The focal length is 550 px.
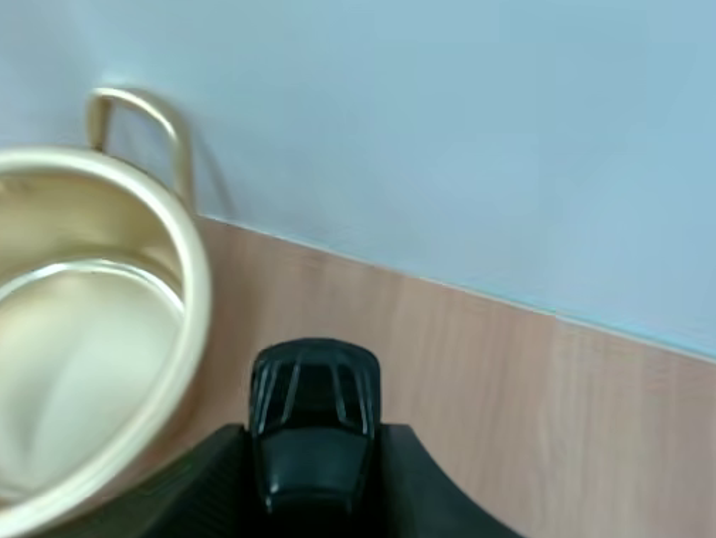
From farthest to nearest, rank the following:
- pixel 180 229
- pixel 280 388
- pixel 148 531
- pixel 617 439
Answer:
pixel 617 439 → pixel 180 229 → pixel 280 388 → pixel 148 531

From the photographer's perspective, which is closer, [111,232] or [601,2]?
[601,2]

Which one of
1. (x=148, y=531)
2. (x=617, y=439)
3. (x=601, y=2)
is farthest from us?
(x=617, y=439)

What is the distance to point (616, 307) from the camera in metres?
0.260

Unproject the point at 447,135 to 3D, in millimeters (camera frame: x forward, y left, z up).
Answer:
(200, -32, 48)

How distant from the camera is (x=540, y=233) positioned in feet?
0.755

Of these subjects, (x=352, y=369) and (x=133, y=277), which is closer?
(x=352, y=369)

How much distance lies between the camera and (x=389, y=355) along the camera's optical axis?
27.3 cm

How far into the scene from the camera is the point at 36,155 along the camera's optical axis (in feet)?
0.774

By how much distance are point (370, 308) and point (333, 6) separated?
0.508 ft

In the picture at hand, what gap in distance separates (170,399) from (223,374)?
76mm

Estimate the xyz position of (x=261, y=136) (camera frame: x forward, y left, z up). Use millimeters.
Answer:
(236, 40, 55)

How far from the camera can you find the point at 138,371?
0.269 meters

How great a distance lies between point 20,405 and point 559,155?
26.2 centimetres

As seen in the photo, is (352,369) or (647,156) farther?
(647,156)

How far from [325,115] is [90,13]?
9.1 centimetres

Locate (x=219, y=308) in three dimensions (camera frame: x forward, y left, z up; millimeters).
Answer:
(287, 72, -21)

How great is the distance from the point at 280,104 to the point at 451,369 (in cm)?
14.7

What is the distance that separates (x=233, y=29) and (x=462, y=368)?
179 millimetres

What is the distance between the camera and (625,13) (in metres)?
0.141

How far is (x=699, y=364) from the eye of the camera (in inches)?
10.57

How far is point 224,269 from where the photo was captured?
29.9cm

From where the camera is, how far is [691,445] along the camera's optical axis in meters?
0.249
